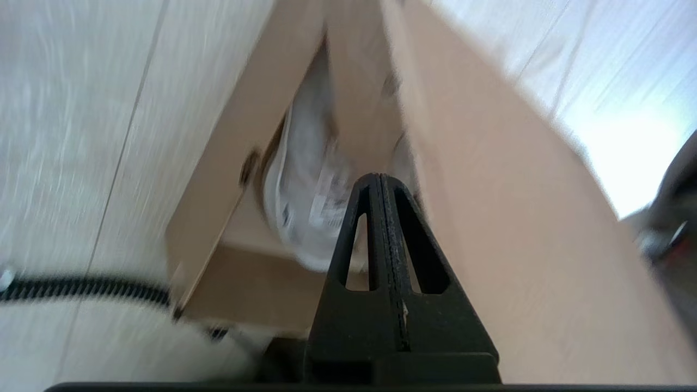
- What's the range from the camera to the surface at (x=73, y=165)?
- 12.5 inches, roughly.
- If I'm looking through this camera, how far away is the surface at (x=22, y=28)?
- 10.0 inches from the camera.
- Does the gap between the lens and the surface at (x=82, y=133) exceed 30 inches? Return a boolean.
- false
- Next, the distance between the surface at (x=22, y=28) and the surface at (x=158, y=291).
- The distance is about 11.3 inches.
